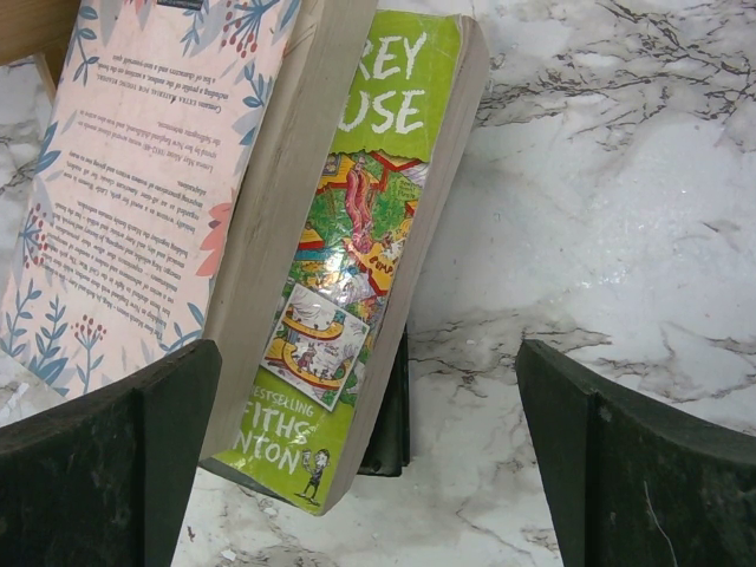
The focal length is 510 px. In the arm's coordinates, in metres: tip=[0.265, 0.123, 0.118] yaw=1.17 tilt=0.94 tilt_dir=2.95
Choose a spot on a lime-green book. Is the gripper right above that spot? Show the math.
Lime-green book: at (382, 189)
Spot straight below the gripper: (432, 330)
Offset right in the picture ≈ -0.007 m
Offset up in the picture ≈ 0.057 m
Picture right, in the arm's axes = (cos(yaw), sin(yaw)) = (cos(1.17), sin(1.17)) = (0.390, 0.921)
Picture up, in the arm's axes = (-sin(yaw), cos(yaw)) = (-0.921, 0.390)
Move = offset right · picture right + offset up · picture up = -0.007 · (0.390, 0.921) + 0.057 · (-0.921, 0.390) = (-0.055, 0.016) m
Goal = tip + move = (0.265, 0.123) + (-0.055, 0.016) = (0.210, 0.139) m
Length of the move = √((-0.055)² + 0.016²) = 0.057 m
Lined up (within 0.02 m)? 0.057 ≥ 0.02, so no
